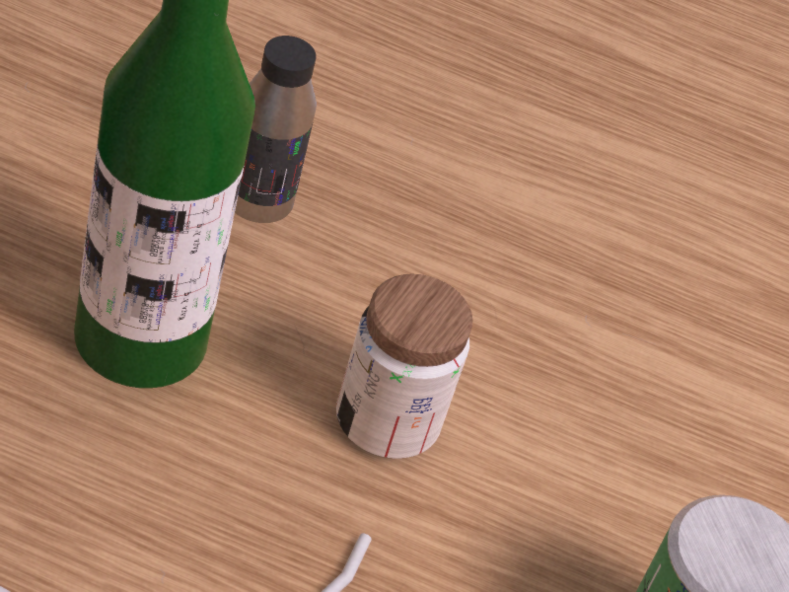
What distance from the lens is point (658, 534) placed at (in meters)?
1.11

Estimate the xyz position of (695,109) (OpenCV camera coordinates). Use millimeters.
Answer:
(207, -129, 1361)

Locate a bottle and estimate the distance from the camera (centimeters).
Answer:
[278,130], 114.9 centimeters

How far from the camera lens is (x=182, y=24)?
0.94 meters

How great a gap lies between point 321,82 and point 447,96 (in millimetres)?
85

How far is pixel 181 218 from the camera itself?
1004 millimetres

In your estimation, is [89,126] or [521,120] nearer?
[89,126]

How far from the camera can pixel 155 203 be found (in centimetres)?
99.4

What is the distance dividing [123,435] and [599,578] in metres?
0.27

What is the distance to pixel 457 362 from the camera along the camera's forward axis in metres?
1.06

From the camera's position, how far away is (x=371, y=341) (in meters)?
1.05

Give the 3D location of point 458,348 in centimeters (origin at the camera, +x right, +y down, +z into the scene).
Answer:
(3.4, 2.8, 104.5)

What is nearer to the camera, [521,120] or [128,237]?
[128,237]

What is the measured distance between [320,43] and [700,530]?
497 millimetres

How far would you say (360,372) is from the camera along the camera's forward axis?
106.5 cm

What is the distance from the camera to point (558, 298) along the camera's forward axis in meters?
1.21

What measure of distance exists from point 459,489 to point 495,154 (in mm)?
278
